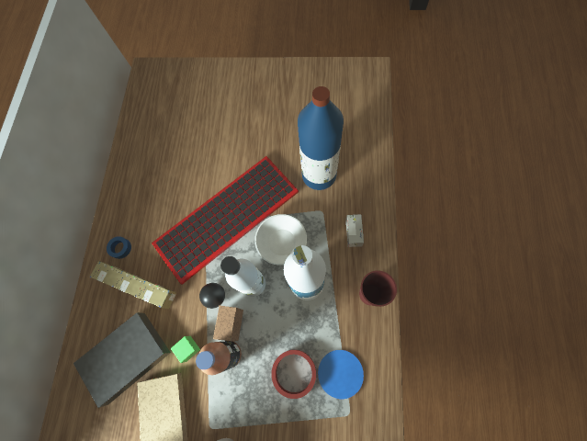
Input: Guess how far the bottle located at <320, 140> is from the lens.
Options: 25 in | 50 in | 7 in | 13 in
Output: 25 in
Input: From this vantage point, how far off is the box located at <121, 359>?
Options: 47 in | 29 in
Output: 29 in
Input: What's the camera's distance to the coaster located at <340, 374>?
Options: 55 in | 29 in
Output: 29 in
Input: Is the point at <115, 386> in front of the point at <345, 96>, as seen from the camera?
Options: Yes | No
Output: Yes
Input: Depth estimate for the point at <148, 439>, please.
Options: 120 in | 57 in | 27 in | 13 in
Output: 27 in
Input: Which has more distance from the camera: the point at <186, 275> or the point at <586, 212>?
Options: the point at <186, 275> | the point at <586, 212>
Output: the point at <586, 212>
